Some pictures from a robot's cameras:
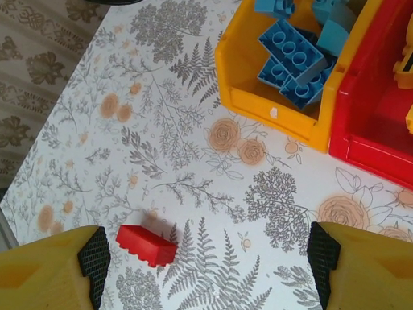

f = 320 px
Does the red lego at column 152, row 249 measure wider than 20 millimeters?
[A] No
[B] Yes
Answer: [B]
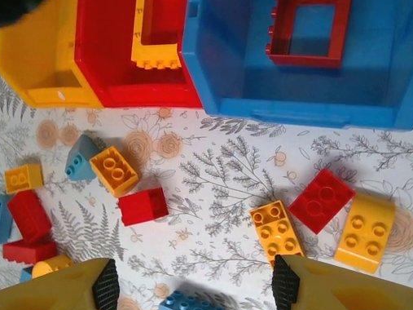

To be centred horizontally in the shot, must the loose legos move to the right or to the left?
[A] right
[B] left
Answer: [A]
